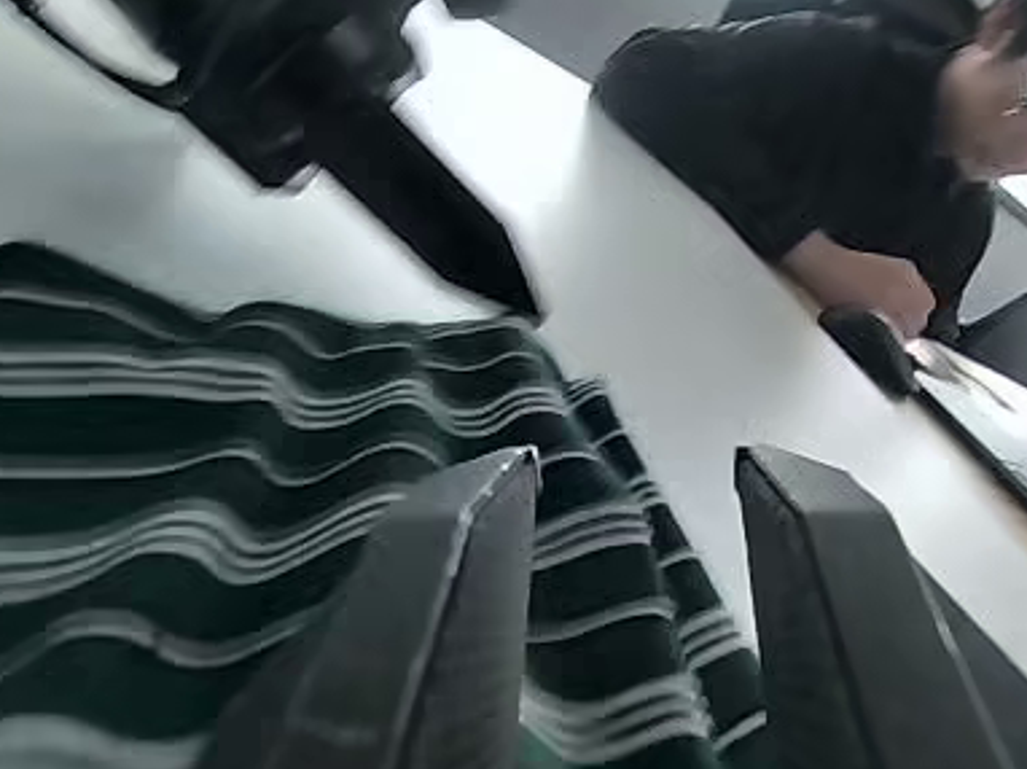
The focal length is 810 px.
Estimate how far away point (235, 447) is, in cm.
18.1
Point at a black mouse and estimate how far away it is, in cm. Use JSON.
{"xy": [864, 334], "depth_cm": 75.3}
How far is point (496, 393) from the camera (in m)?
0.256
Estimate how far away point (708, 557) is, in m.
0.278
